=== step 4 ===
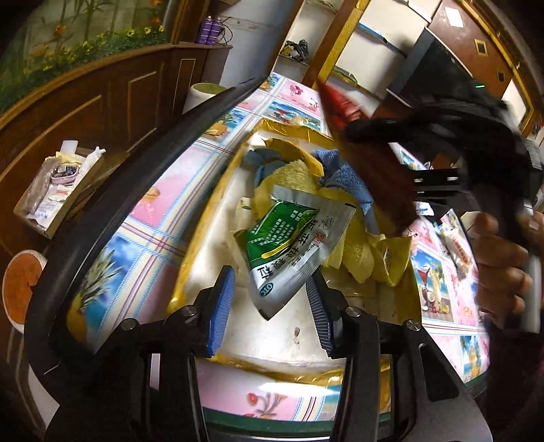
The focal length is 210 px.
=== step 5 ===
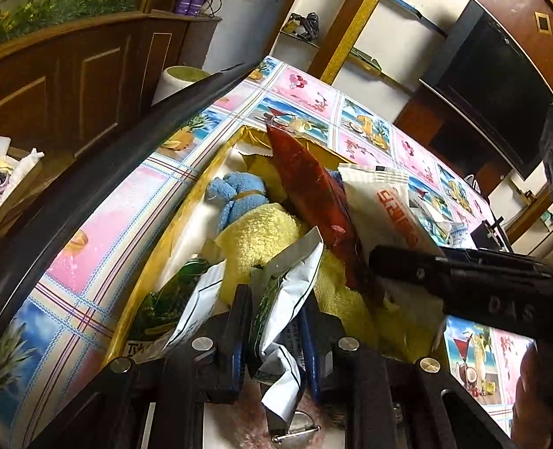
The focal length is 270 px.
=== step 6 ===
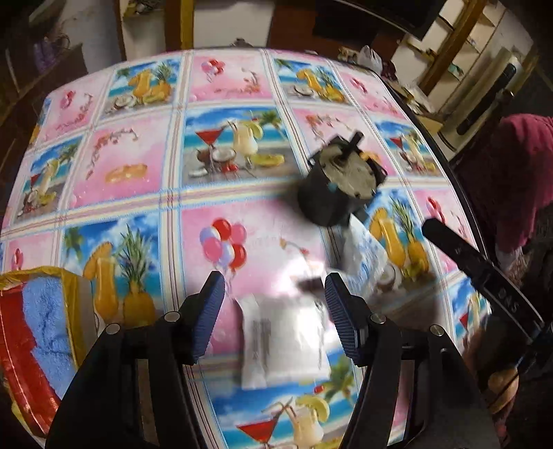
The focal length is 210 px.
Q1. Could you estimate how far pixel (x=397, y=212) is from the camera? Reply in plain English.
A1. 226 millimetres or so.

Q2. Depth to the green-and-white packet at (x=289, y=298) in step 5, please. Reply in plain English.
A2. Roughly 93 millimetres from the viewpoint.

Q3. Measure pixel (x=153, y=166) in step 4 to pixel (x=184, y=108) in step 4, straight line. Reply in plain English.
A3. About 1167 millimetres.

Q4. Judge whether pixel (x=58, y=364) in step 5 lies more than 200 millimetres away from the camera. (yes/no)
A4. No

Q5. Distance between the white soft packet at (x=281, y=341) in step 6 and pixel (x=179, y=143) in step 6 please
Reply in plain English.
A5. Just about 221 millimetres.

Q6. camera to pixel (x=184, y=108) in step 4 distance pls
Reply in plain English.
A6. It's about 1072 millimetres away.

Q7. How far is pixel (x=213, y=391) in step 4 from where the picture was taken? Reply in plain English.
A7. Close to 97 millimetres.

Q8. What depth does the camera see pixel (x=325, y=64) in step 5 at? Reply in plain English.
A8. About 1307 millimetres.

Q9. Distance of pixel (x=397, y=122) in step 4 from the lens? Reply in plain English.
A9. Maybe 114 millimetres.

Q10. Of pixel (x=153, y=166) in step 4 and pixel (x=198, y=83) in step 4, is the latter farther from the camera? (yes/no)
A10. Yes

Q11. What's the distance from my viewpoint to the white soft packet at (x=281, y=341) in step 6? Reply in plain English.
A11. About 147 millimetres from the camera.

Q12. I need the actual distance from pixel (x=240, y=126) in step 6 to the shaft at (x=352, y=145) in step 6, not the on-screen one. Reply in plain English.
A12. That's roughly 146 millimetres.

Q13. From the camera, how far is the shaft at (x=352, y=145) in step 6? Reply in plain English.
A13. Maybe 142 millimetres.

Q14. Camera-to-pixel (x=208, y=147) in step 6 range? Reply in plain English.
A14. 212 millimetres.

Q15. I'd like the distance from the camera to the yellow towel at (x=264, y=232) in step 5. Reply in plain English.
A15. Estimated at 132 millimetres.

